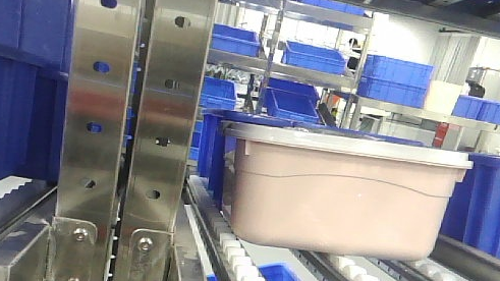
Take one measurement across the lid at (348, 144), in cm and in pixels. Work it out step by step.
Actual span: about 30.0 cm
Edges: (226, 128), (468, 160)
Span in the image = sqrt((468 - 226)^2 + (160 - 128)^2) = 244 px
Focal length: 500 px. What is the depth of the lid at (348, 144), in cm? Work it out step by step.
Distance from the camera = focal length * actual span / span in the image = 500 * 30.0 / 244 = 61.5 cm
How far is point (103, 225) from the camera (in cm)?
44.4
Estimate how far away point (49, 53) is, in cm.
80.1
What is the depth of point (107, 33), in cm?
38.6
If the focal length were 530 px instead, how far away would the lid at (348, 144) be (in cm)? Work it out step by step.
Distance from the camera = focal length * actual span / span in the image = 530 * 30.0 / 244 = 65.2 cm
